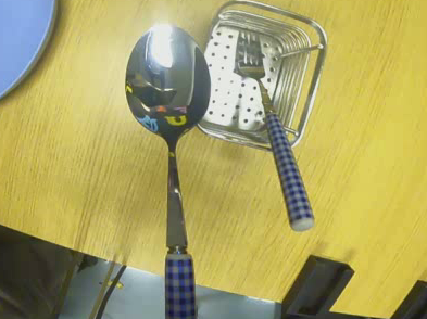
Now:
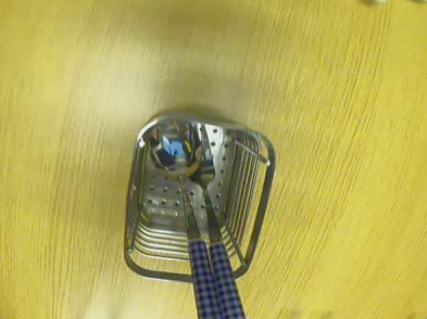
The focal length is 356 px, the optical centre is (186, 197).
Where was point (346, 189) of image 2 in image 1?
[373, 120]
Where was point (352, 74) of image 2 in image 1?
[380, 22]
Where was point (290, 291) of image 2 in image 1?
[318, 217]
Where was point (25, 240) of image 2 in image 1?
[69, 137]
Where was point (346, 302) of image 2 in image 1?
[368, 241]
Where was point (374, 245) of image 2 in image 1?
[396, 181]
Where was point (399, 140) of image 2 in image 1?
[419, 84]
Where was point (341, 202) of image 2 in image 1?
[369, 131]
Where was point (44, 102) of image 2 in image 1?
[114, 12]
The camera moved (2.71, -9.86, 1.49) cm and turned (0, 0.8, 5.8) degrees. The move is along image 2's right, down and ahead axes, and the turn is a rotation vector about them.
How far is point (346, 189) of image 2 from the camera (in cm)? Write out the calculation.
In image 1: (373, 120)
Lens distortion: too large to triangulate
Depth ≈ 30.3 cm
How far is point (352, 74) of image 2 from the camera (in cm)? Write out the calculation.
In image 1: (380, 22)
Lens distortion: too large to triangulate
Depth ≈ 26.6 cm
